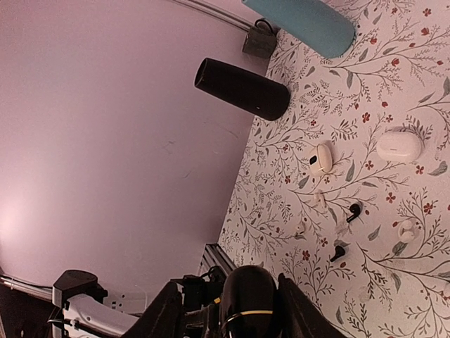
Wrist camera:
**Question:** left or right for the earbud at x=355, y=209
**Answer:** It's right for the earbud at x=355, y=209.

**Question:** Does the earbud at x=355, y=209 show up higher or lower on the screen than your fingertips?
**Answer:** In the photo, the earbud at x=355, y=209 appears higher than the fingertips.

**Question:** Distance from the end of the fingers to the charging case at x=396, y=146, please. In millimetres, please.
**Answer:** Roughly 277 millimetres.

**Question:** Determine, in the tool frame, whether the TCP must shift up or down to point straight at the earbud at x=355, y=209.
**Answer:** Go down.

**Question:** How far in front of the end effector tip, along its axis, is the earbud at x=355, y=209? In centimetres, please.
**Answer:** 18.7 centimetres more.

